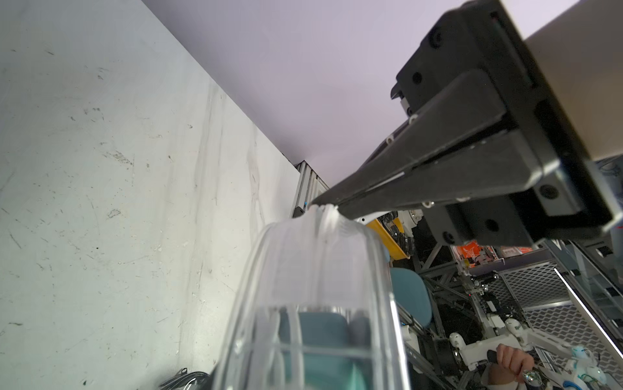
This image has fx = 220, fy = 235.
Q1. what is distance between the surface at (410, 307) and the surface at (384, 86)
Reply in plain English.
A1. Estimated: 977 millimeters.

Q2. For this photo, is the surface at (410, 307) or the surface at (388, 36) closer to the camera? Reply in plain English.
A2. It looks like the surface at (388, 36) is nearer.

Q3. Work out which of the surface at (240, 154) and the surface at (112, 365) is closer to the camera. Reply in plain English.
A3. That's the surface at (112, 365).

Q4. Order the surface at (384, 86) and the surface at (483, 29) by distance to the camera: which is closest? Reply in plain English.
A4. It's the surface at (483, 29).

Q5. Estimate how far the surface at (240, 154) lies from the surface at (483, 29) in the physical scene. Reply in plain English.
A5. Close to 508 millimeters.

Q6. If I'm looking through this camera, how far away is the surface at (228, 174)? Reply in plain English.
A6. That's 479 millimeters.

